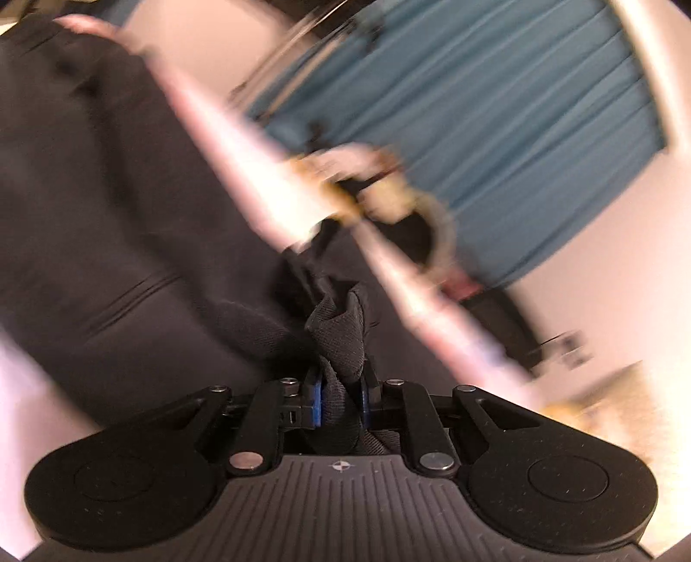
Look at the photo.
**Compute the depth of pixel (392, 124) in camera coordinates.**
4.4 feet.

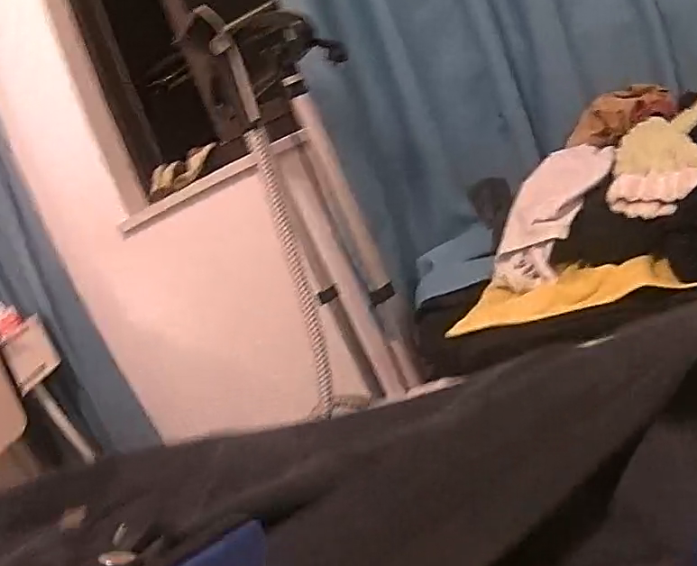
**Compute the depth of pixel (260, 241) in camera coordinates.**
5.6 feet.

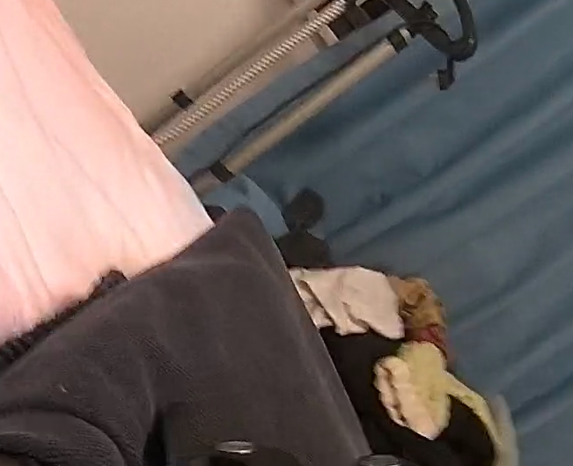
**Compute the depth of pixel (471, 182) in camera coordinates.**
4.9 feet.

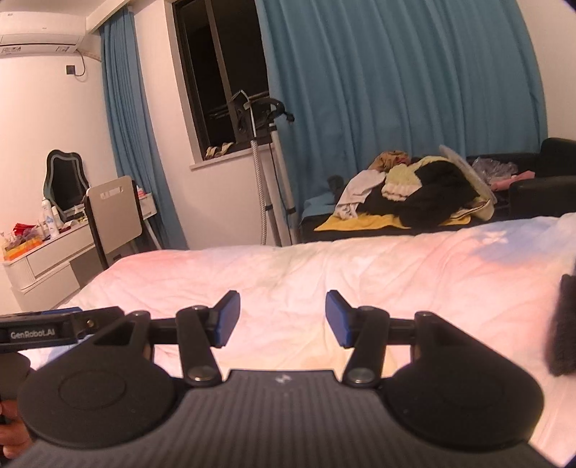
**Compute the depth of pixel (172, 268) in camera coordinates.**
2.0 feet.

